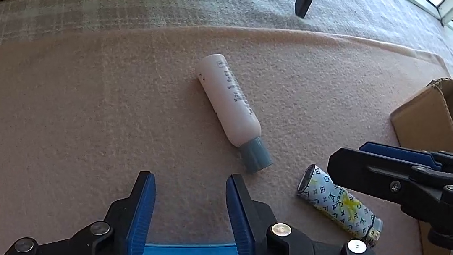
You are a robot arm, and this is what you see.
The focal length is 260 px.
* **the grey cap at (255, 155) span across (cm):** 1.4
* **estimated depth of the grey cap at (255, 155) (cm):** 13.4
